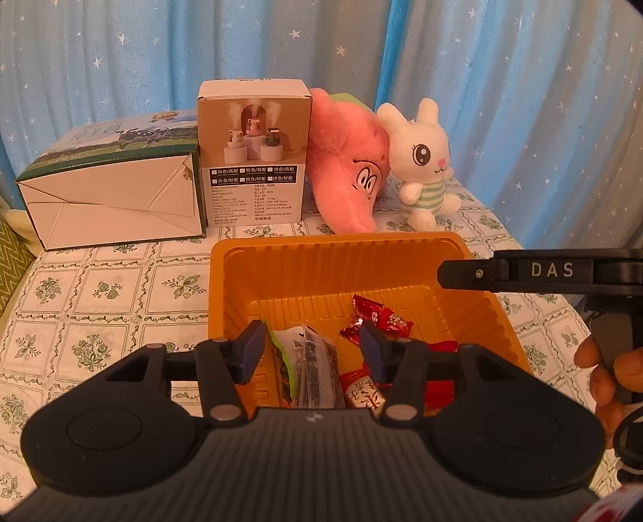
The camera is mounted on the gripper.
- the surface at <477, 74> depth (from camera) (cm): 51
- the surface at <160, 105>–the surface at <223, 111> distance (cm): 41
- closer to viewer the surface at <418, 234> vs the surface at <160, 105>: surface at <418, 234>
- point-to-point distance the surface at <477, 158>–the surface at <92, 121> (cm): 100
